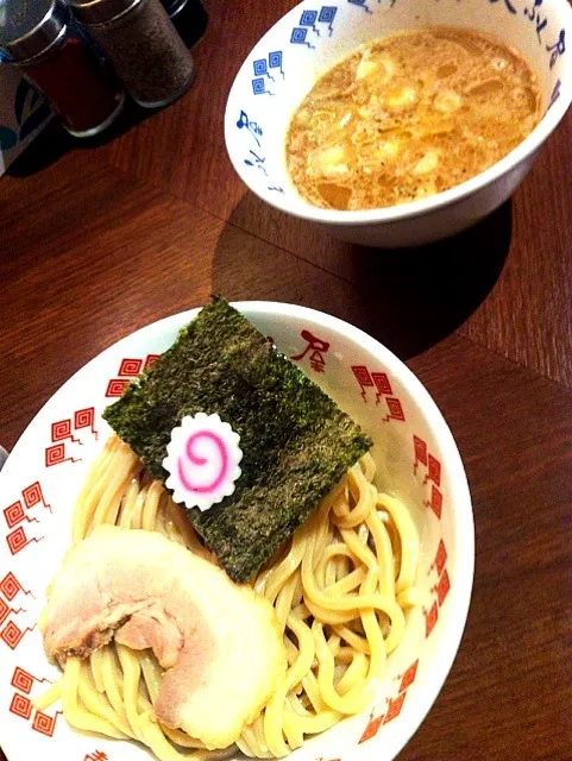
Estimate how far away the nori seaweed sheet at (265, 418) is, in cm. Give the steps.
Endpoints: (153, 362), (308, 515)
Real size ≈ 9.0 cm
Apparent size = sqrt((308 - 153)^2 + (515 - 362)^2) = 218 px
Focal length ≈ 820 px
Distance = focal length * real size / apparent size = 820 * 9.0 / 218 = 33.9 cm
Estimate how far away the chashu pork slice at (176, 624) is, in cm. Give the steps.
Endpoints: (58, 570), (272, 693)
Real size ≈ 9.8 cm
Apparent size = sqrt((272 - 58)^2 + (693 - 570)^2) = 247 px
Distance = focal length * real size / apparent size = 820 * 9.8 / 247 = 32.5 cm
